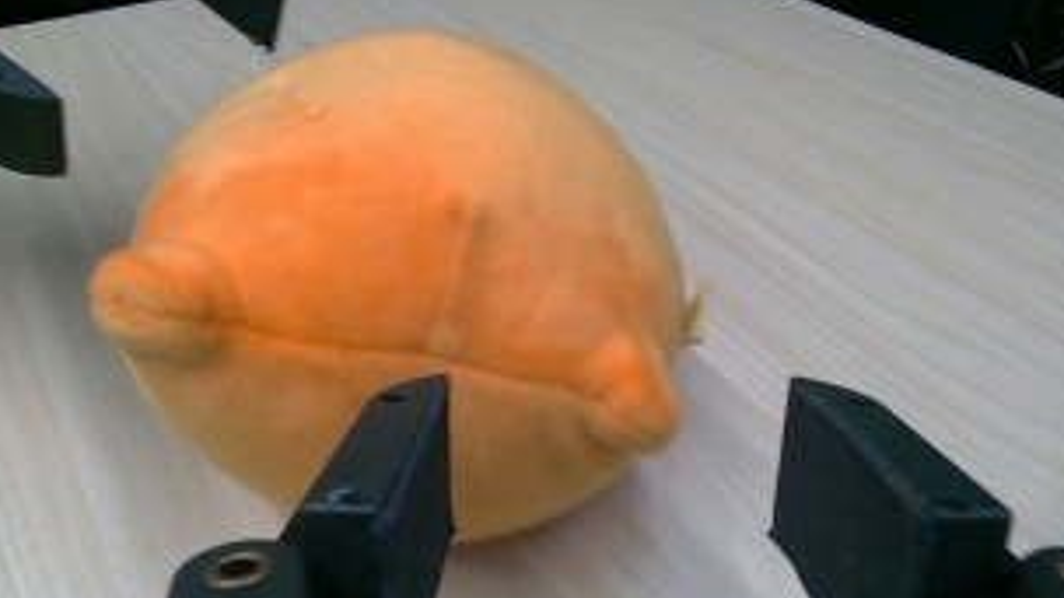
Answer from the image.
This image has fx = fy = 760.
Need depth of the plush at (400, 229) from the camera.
13.2 centimeters.
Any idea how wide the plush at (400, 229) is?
10.5 centimeters.
